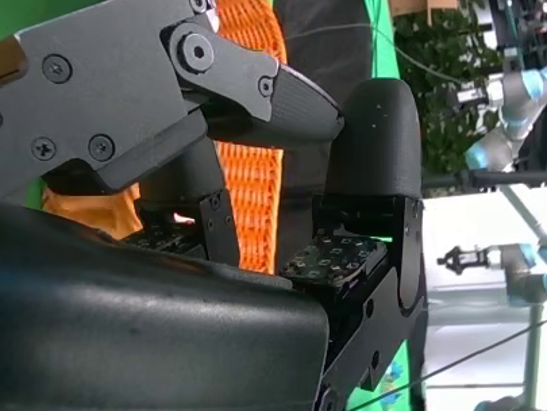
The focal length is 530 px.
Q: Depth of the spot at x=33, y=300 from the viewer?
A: 0.071 metres
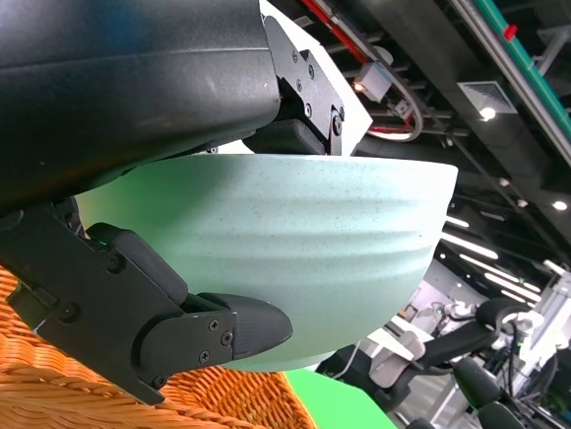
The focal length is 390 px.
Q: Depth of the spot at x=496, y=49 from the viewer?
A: 3.175 metres
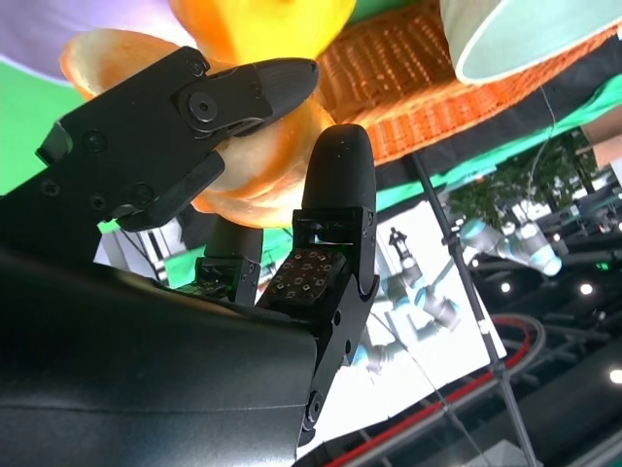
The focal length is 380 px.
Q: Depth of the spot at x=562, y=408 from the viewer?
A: 3.535 metres
